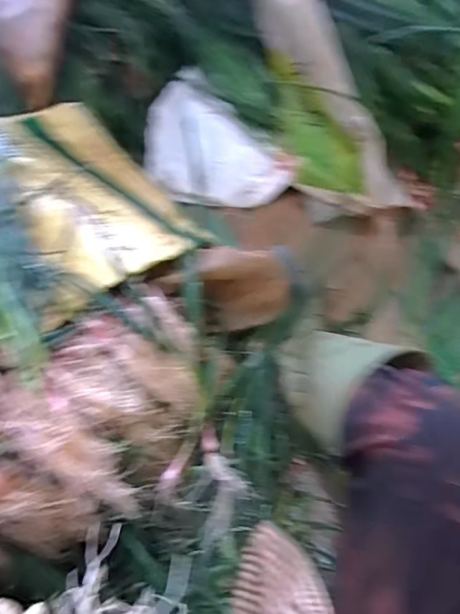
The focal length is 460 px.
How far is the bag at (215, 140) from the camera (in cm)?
86.8
